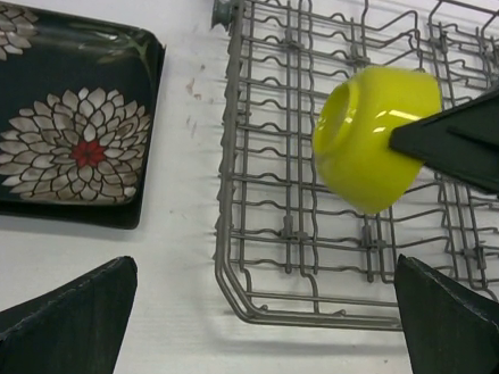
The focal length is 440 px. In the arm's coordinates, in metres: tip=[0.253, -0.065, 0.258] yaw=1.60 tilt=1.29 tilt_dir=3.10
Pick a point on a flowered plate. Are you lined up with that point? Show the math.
Flowered plate: pixel (40, 118)
Where the gripper would land, going straight down: (197, 365)
Error right in the image ≈ -0.157 m
Error up in the image ≈ 0.201 m
Image right, in the arm's axes = (cos(yaw), sin(yaw)) = (cos(1.60), sin(1.60)) = (-0.029, 1.000)
Image up, in the arm's axes = (-sin(yaw), cos(yaw)) = (-1.000, -0.029)
Move = error right × image right + error up × image up = -0.157 × (-0.029, 1.000) + 0.201 × (-1.000, -0.029) = (-0.196, -0.163) m
New position = tip + move = (0.253, -0.065) + (-0.196, -0.163) = (0.057, -0.228) m
Length of the move = √((-0.196)² + (-0.163)²) = 0.255 m
Lined up (within 0.02 m)? 0.255 ≥ 0.02, so no
